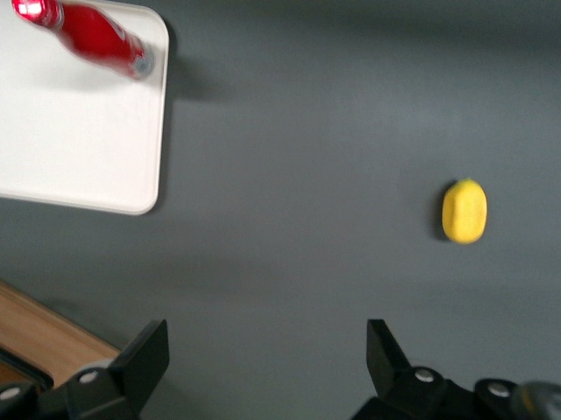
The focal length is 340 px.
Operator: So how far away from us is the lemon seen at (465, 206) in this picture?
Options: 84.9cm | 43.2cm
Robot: 43.2cm
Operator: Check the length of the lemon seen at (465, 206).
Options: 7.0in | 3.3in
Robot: 3.3in
